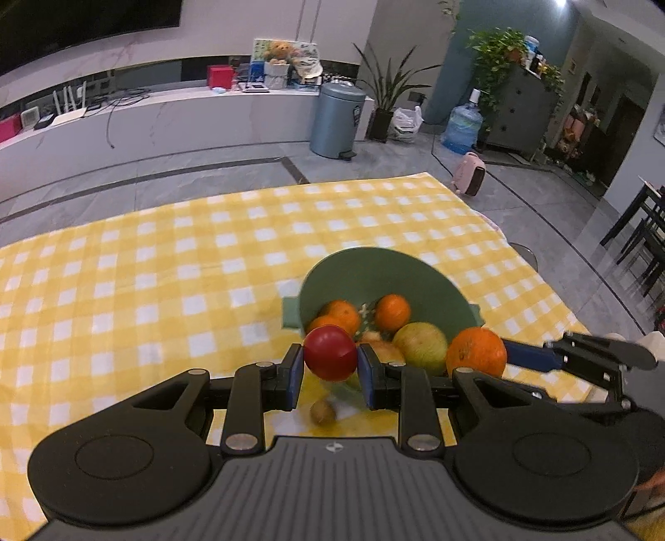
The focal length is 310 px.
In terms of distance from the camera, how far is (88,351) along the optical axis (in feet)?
0.892

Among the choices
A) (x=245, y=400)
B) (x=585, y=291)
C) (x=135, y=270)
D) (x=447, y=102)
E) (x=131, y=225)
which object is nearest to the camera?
(x=245, y=400)

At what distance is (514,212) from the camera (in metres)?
1.751

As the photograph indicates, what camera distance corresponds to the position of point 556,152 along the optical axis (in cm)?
358.2

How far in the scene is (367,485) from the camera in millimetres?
46

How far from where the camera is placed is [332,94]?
55.15 inches

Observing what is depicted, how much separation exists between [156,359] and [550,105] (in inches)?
152.75

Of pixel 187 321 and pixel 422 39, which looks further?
pixel 422 39

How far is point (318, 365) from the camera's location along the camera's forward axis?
5.96 inches

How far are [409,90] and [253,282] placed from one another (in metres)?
2.330

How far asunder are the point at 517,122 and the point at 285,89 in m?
2.304

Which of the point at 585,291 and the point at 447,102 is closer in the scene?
the point at 585,291

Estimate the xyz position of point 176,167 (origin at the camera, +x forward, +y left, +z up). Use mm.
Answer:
(1325, 781, 552)

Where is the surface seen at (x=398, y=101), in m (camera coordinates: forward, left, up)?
(2.077, -0.499, 1.365)

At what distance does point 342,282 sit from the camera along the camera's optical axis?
1.225 feet

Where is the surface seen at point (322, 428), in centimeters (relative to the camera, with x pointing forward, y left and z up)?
(28.8, 1.1, -15.1)

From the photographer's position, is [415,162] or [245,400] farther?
[415,162]

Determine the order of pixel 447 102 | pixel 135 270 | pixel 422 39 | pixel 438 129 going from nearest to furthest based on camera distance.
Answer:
pixel 135 270 → pixel 422 39 → pixel 447 102 → pixel 438 129

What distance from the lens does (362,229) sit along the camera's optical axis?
530 mm

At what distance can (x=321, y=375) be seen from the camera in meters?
0.153

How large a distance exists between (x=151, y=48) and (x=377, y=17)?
4.616 feet

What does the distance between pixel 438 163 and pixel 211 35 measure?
66.00 inches

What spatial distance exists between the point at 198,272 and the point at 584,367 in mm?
433
